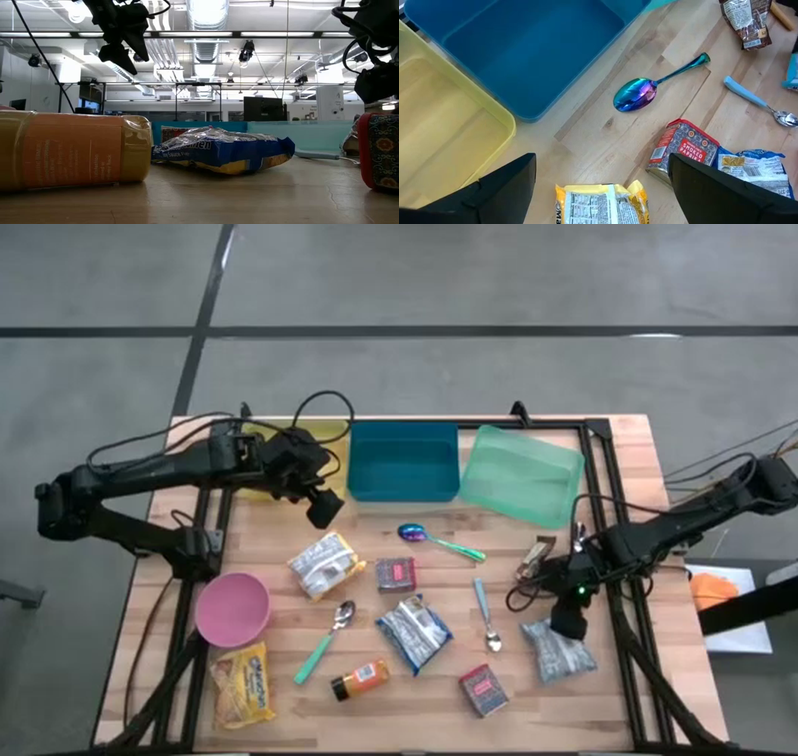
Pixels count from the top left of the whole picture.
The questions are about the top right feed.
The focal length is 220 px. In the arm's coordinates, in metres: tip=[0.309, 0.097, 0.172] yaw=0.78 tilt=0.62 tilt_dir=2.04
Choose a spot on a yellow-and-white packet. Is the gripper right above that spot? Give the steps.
Yellow-and-white packet: pixel (601, 209)
Where the gripper would land: (562, 171)
Offset right in the picture ≈ 0.042 m
Offset up in the picture ≈ -0.044 m
Picture right, in the arm's axes = (cos(yaw), sin(yaw)) = (cos(0.78), sin(0.78)) = (0.711, 0.703)
Picture up, in the arm's axes = (-sin(yaw), cos(yaw)) = (-0.703, 0.711)
Move = offset right × picture right + offset up × picture up = 0.042 × (0.711, 0.703) + (-0.044) × (-0.703, 0.711) = (0.061, -0.002) m
Target = tip + move = (0.309, 0.097) + (0.061, -0.002) = (0.370, 0.095) m
Length of the move = √(0.061² + (-0.002)²) = 0.061 m
Lined up (within 0.02 m)? 0.061 ≥ 0.02, so no
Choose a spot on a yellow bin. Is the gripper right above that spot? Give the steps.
Yellow bin: pixel (427, 128)
Where the gripper would land: (562, 171)
Offset right in the picture ≈ -0.166 m
Offset up in the picture ≈ 0.051 m
Picture right, in the arm's axes = (cos(yaw), sin(yaw)) = (cos(0.78), sin(0.78)) = (0.711, 0.703)
Picture up, in the arm's axes = (-sin(yaw), cos(yaw)) = (-0.703, 0.711)
Move = offset right × picture right + offset up × picture up = -0.166 × (0.711, 0.703) + 0.051 × (-0.703, 0.711) = (-0.154, -0.080) m
Target = tip + move = (0.309, 0.097) + (-0.154, -0.080) = (0.155, 0.017) m
Length of the move = √((-0.154)² + (-0.080)²) = 0.174 m
Lined up (within 0.02 m)? 0.174 ≥ 0.02, so no
